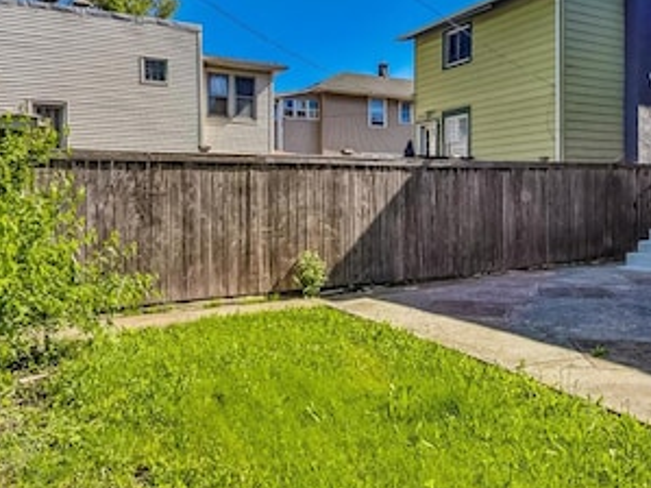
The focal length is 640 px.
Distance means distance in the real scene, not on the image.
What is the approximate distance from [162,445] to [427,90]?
15927 mm

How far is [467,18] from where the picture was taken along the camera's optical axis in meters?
16.1

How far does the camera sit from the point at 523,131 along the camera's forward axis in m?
14.8

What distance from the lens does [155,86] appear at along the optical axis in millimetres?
14961

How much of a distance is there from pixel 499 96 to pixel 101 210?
1141 centimetres

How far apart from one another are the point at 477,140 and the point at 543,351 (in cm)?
1185

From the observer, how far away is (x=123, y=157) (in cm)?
665

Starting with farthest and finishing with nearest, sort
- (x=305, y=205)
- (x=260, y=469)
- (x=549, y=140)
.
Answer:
(x=549, y=140), (x=305, y=205), (x=260, y=469)

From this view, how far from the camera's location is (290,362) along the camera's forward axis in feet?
15.2

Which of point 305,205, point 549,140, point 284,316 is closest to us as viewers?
point 284,316

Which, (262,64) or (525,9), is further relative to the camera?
(262,64)

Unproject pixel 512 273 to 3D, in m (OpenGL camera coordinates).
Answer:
(2.68, -0.38, -9.42)

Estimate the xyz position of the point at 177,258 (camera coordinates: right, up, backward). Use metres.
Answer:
(-1.63, -0.13, -7.05)

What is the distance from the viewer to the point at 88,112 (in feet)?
46.4

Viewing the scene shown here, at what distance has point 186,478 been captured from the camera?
294 cm

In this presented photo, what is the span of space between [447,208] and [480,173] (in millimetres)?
814

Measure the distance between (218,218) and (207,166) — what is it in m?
0.61

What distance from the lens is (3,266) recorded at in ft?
12.2

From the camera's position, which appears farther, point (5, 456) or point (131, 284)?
point (131, 284)

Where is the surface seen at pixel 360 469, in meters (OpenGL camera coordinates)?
(0.15, -0.99, -2.99)

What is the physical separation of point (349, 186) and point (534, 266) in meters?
3.50

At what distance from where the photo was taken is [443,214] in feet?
29.3

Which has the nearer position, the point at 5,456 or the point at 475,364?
the point at 5,456
